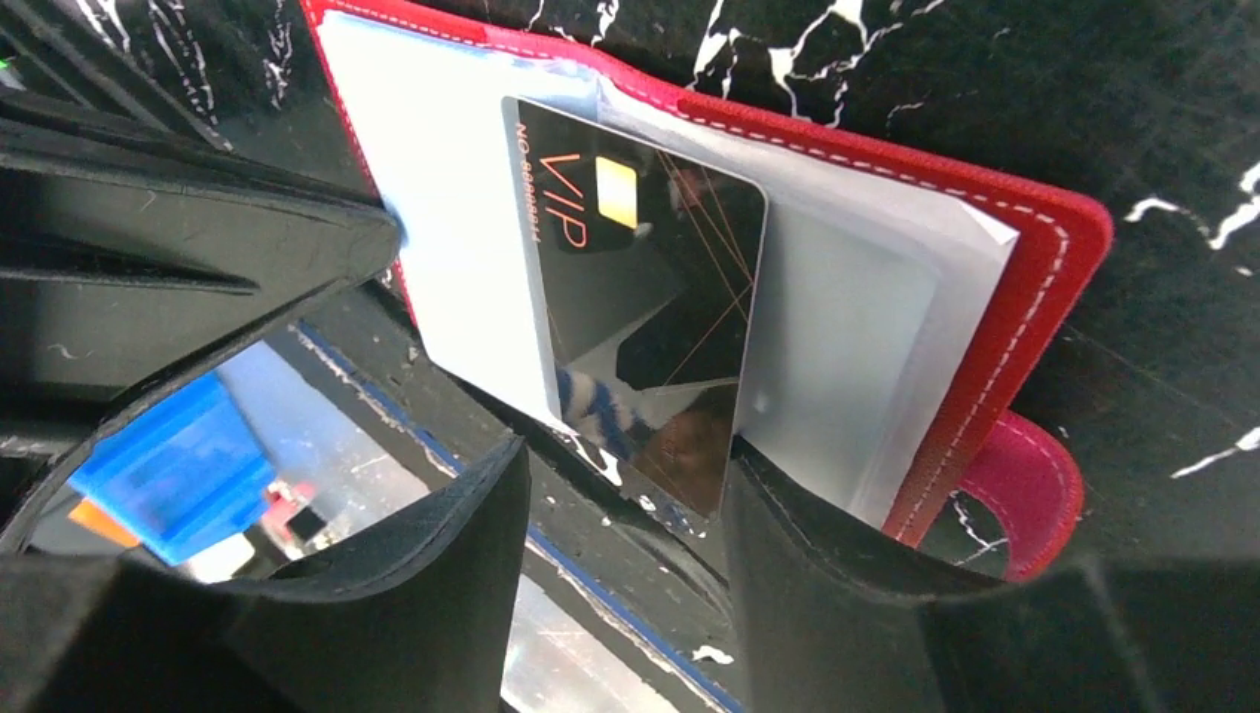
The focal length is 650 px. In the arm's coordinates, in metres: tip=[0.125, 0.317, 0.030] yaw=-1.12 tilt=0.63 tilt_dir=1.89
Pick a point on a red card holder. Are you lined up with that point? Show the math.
Red card holder: pixel (985, 453)
Where the gripper would land if it went straight down: (636, 430)
Offset right in the picture ~ 0.066 m
Offset up in the picture ~ 0.033 m (measured parallel to the ground, though from here the point appears below the landing spot)
Picture right, in the arm's axes = (cos(yaw), sin(yaw)) = (cos(-1.12), sin(-1.12)) = (0.436, -0.900)
Picture up, in the arm's axes = (-sin(yaw), cos(yaw)) = (0.900, 0.436)
Move = offset right * picture right + offset up * picture up = 0.066 * (0.436, -0.900) + 0.033 * (0.900, 0.436) = (0.058, -0.045) m
New position = tip + move = (0.125, 0.317) + (0.058, -0.045) = (0.183, 0.272) m
Distance to move = sqrt(0.058**2 + (-0.045)**2) = 0.073 m
Lined up (within 0.02 m)? 0.073 >= 0.02, so no
